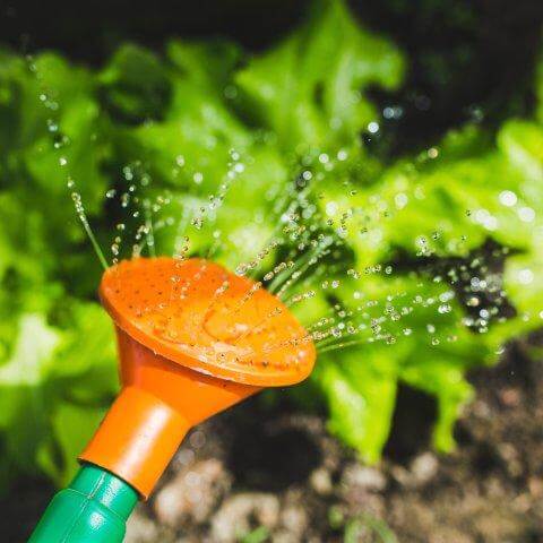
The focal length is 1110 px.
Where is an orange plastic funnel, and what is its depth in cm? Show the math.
Position in the image: (187, 358)
Edges: (96, 464), (250, 281)
Size in pixels = sqrt((250 - 96)^2 + (464 - 281)^2) = 239 px
Actual size ≈ 9.5 cm
Depth = focal length * actual size / size in pixels = 1110 * 9.5 / 239 = 44.1 cm
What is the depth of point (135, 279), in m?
0.452
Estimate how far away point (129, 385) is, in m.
0.452
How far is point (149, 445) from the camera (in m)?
0.439
